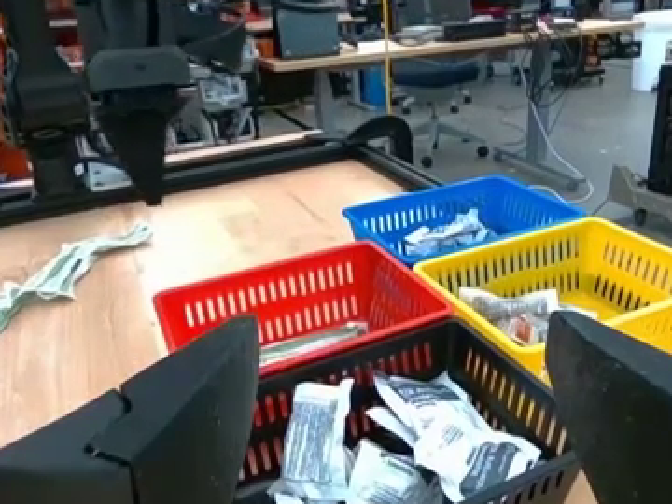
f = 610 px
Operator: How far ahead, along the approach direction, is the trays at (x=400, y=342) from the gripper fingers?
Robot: Approx. 182 millimetres.
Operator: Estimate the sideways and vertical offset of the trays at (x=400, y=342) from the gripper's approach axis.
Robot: 20 millimetres right, 108 millimetres down.
